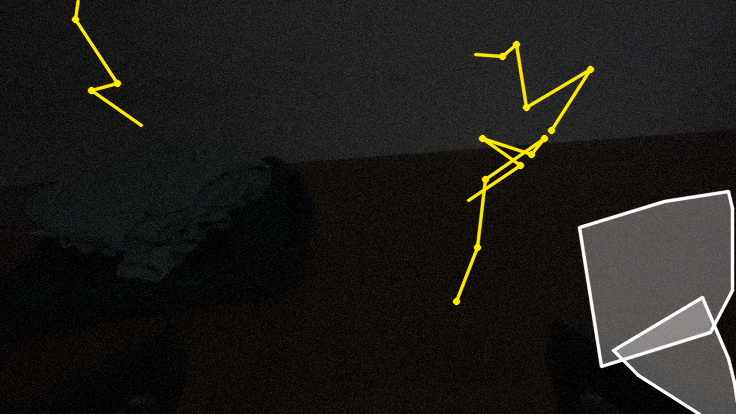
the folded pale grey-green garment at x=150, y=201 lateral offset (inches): left by 8
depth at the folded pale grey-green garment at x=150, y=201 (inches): 13
